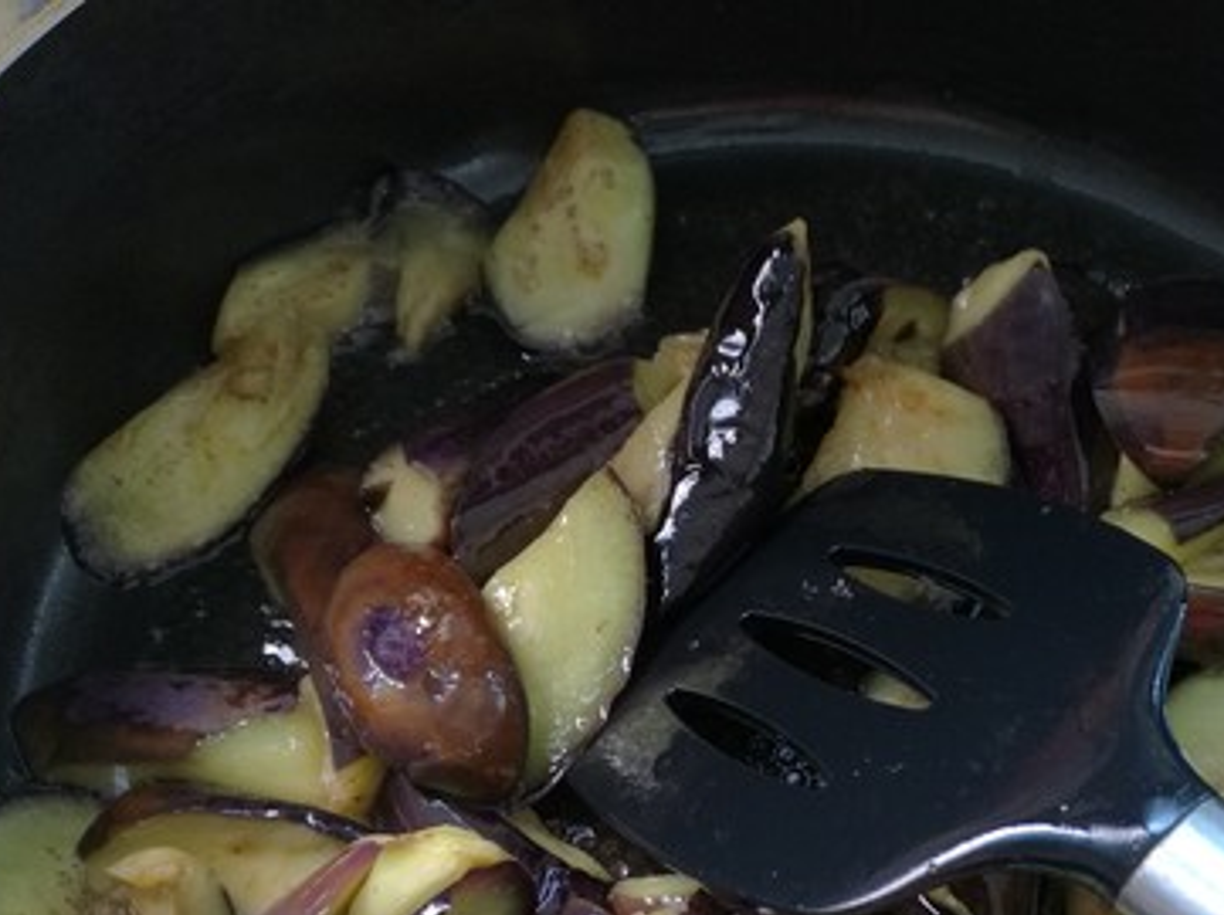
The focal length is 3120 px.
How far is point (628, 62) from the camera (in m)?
0.59
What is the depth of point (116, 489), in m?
0.56
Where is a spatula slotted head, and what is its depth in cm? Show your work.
Pixel: (903, 703)
Opposite edges: (571, 777), (1174, 635)
Span in pixels = √((1174 - 571)² + (777 - 635)²) = 619 px
Physical span ≈ 9.8 cm
Depth = focal length × physical span / span in pixels = 3120 × 9.8 / 619 = 49.4 cm
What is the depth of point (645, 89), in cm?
59.7
